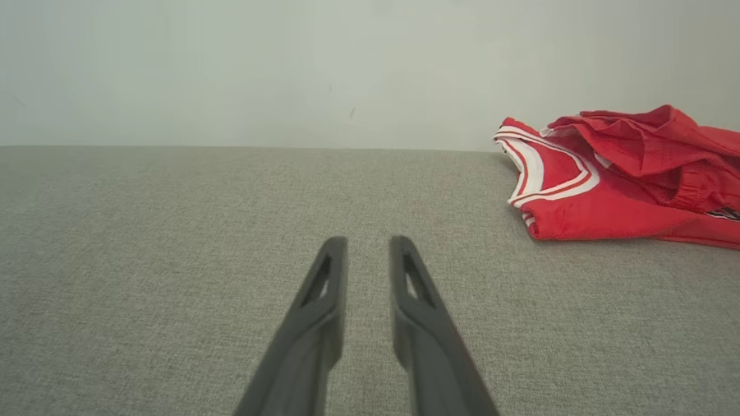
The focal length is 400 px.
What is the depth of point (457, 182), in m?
0.355
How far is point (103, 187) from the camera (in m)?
0.346
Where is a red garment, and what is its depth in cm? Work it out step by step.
Pixel: (705, 168)
Edge pixels: (678, 207), (706, 126)
Span in pixels = √((706 − 678)² + (207 − 126)²) = 86 px
Real span ≈ 5.8 cm
Depth = focal length × real span ÷ span in pixels = 400 × 5.8 ÷ 86 = 27.0 cm
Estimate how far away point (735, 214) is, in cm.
27.9
